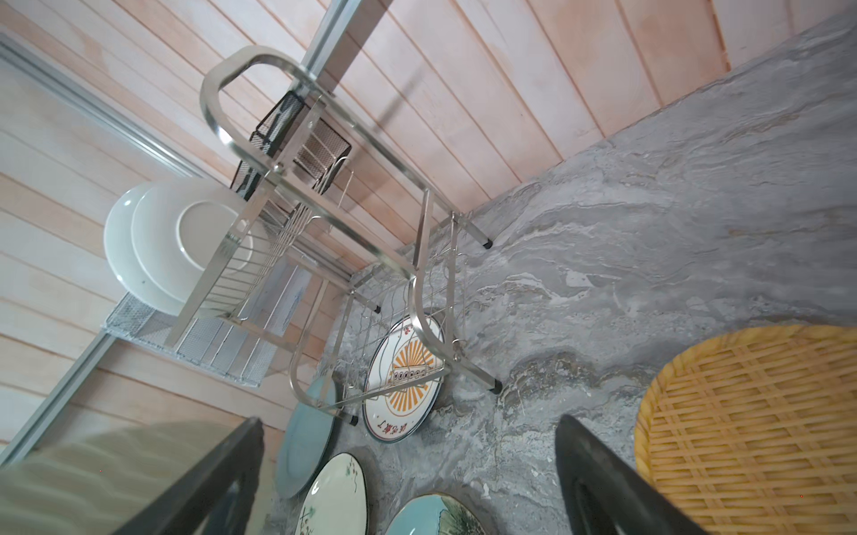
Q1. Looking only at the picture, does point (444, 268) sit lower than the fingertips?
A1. no

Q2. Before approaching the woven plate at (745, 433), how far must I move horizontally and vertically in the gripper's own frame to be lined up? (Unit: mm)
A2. 230 millimetres right, 102 millimetres down

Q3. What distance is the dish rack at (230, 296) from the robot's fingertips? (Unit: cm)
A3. about 42.5 centimetres

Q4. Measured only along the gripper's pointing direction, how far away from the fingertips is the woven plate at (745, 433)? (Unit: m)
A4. about 0.075 metres

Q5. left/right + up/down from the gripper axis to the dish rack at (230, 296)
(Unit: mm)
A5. 263 millimetres left, 144 millimetres down

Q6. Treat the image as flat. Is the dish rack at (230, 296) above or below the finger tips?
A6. above

